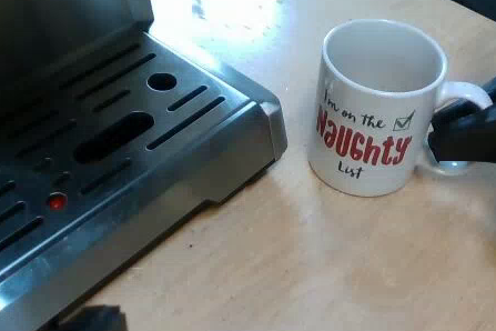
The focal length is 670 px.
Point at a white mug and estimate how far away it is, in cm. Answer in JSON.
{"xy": [378, 112], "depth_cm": 40.4}
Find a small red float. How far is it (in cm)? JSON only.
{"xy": [57, 201], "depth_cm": 36.9}
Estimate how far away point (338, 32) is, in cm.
43.3
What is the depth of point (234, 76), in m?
0.46
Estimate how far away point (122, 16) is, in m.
0.47
